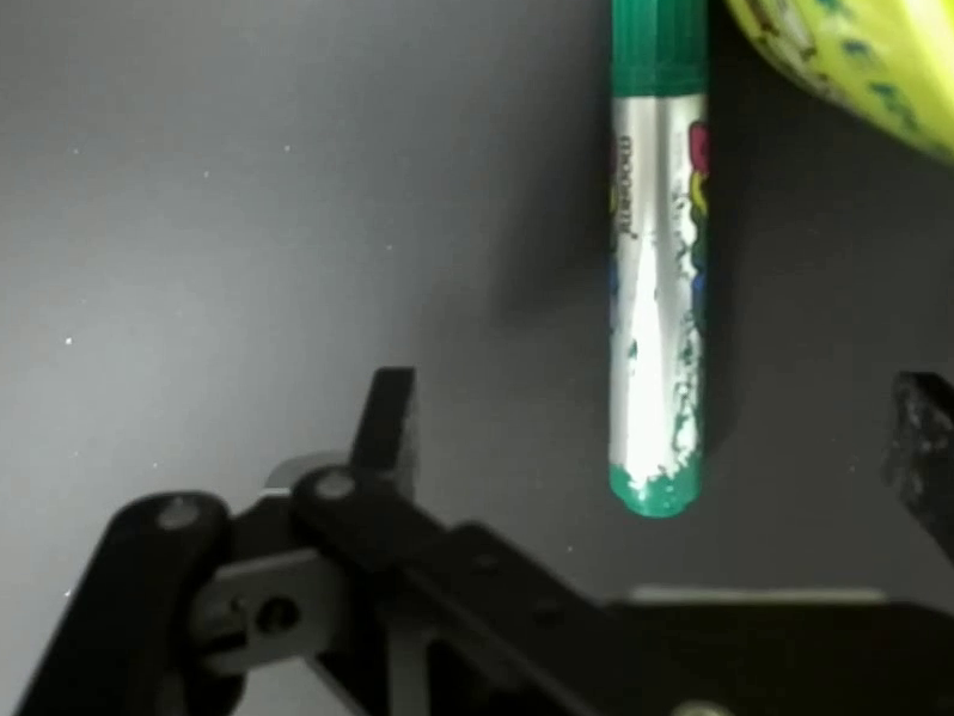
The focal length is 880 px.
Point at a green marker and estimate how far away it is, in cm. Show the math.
Pixel: (655, 224)
Opposite edges: (610, 201), (707, 202)
Apparent size = √((707 - 610)² + (202 - 201)²) = 97 px
Actual size ≈ 1.8 cm
Distance = focal length · actual size / apparent size = 880 · 1.8 / 97 = 16.3 cm
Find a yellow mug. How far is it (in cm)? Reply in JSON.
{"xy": [824, 20], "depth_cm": 9.6}
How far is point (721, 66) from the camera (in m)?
0.167
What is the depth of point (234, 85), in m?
0.174
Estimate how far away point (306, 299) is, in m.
0.190
